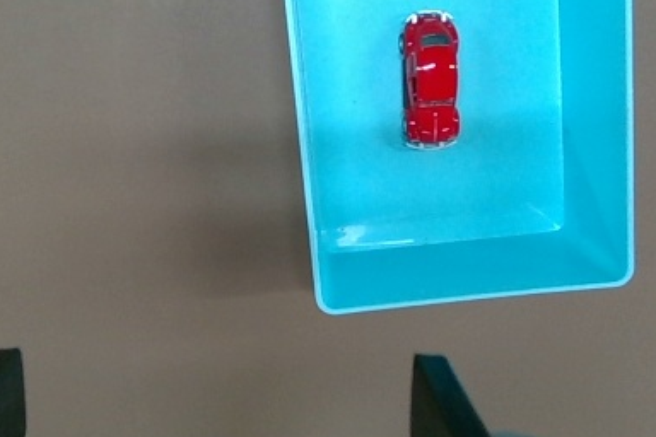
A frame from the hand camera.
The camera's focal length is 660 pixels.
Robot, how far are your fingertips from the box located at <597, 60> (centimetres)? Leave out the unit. 44.2
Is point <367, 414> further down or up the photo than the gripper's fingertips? down
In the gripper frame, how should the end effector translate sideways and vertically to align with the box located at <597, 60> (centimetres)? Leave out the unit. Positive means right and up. [26.6, 7.3]
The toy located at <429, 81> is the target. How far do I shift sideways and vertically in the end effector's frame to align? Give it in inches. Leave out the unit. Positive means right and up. [5.7, 2.2]
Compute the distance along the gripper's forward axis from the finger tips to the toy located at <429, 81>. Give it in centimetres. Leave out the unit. 37.3
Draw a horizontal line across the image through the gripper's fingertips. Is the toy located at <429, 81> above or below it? above
